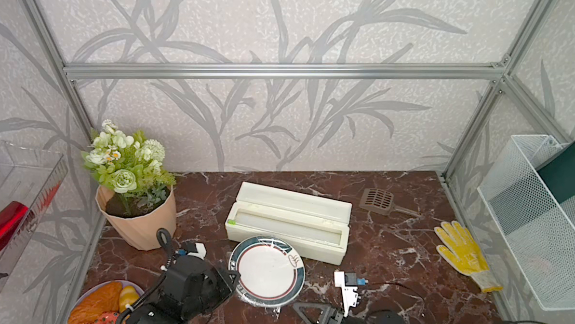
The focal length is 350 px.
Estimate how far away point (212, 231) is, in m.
1.084
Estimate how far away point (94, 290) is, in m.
0.924
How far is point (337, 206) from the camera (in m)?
1.035
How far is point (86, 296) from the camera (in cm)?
90.6
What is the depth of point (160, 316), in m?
0.593
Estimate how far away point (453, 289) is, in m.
0.958
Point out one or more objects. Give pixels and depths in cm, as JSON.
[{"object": "brown slotted spatula", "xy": [379, 200], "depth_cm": 112.7}, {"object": "artificial flowers in beige pot", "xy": [135, 193], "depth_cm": 92.8}]
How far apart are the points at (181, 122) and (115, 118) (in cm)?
19.9
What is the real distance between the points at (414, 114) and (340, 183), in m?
0.314
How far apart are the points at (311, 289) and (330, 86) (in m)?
0.580
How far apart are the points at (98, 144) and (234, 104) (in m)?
0.418
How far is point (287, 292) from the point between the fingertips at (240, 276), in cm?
11.3
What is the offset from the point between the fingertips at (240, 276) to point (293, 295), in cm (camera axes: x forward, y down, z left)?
-1.2, 4.0, -12.1
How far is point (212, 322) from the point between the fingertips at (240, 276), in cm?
17.8
